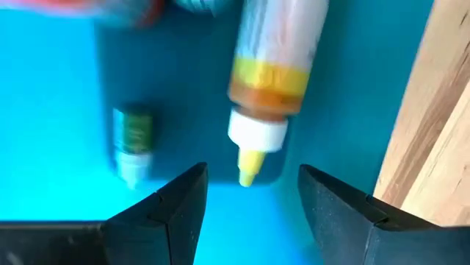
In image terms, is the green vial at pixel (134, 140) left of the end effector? yes
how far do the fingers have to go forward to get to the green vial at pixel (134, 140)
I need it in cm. 1.2 centimetres
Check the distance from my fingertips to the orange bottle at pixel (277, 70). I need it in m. 0.048 metres
